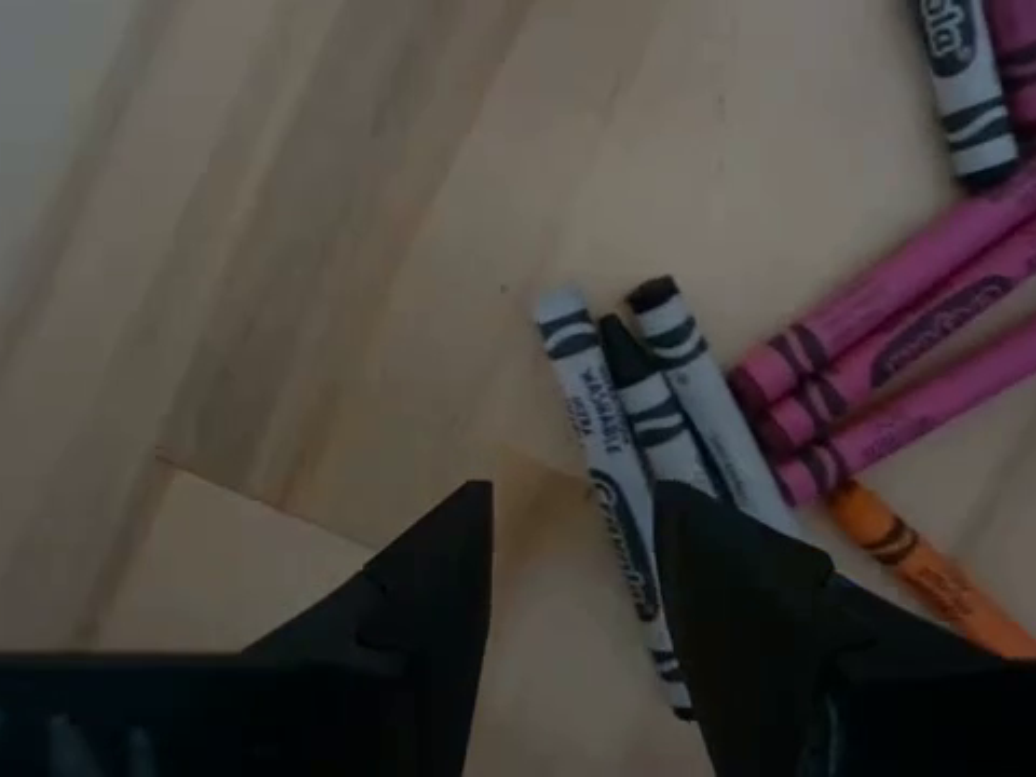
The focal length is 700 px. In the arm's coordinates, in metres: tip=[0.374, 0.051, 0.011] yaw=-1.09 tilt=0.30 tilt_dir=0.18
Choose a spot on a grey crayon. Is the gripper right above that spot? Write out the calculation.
Grey crayon: at (622, 501)
Spot straight below the gripper: (576, 502)
Gap right in the picture ~ 0.007 m
Gap up in the picture ~ 0.001 m
Picture right, in the arm's axes = (cos(yaw), sin(yaw)) = (cos(-1.09), sin(-1.09)) = (0.462, -0.887)
Picture up, in the arm's axes = (-sin(yaw), cos(yaw)) = (0.887, 0.462)
Move = gap right * picture right + gap up * picture up = 0.007 * (0.462, -0.887) + 0.001 * (0.887, 0.462) = (0.004, -0.006) m
Goal = tip + move = (0.374, 0.051) + (0.004, -0.006) = (0.378, 0.045) m
Distance to move = sqrt(0.004**2 + (-0.006)**2) = 0.007 m
Lined up (within 0.02 m)? 0.007 < 0.02, so yes
